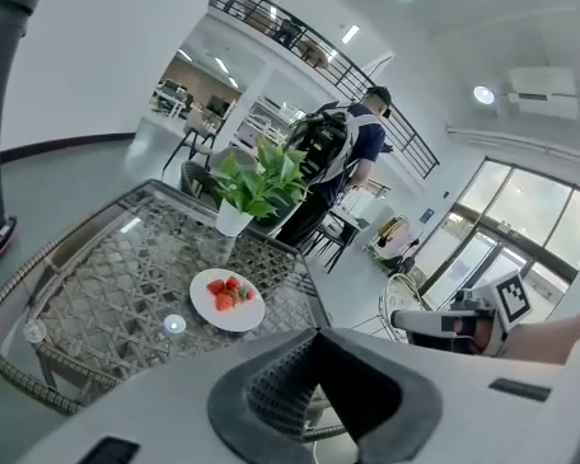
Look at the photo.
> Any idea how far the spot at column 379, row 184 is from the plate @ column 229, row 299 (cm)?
617.9cm.
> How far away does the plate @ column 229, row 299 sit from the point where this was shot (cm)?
34.3cm.
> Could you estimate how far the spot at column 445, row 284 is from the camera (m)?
3.715m.
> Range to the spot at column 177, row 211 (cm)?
53.0cm.
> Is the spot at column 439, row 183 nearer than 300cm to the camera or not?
No.
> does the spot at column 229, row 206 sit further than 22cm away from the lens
Yes.
